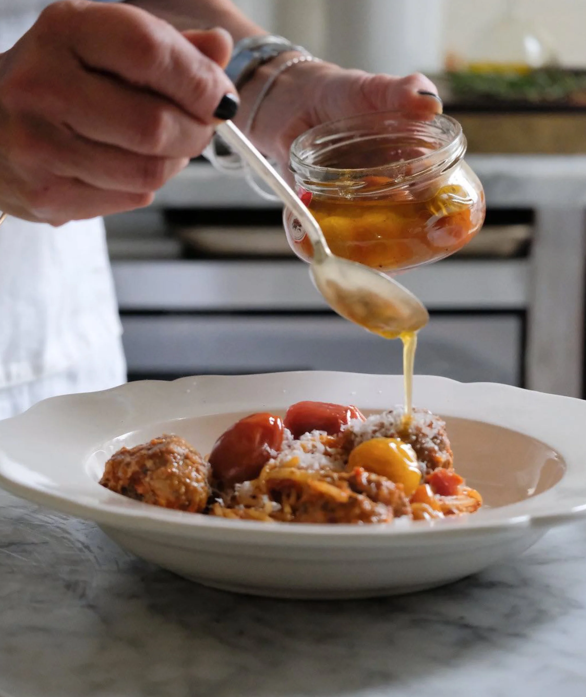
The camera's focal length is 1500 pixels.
what is distance of the glass jar to the camera
I need it in centimetres. Roughly is fine.
It's about 62 cm away.

Is the spot at [97, 141] more in the foreground than the silver bracelet at [271, 83]?
Yes

what is distance of the spot at [348, 538] to the camera
I need it in centimetres. Roughly is fine.
The camera is 47 cm from the spot at [348, 538].

Estimate the real-world distance between the glass jar at [386, 190] and the silver bracelet at [271, 83]. I need it in centimetres. Roughly is fine.
~18 cm

Depth of the metal spoon from the viewer? I need it in centimetres. Roughly is fine.
It's 60 cm away.

What's the range from the camera to the spot at [311, 515]? I need it in centimetres. Roughly is fine.
Around 52 cm.

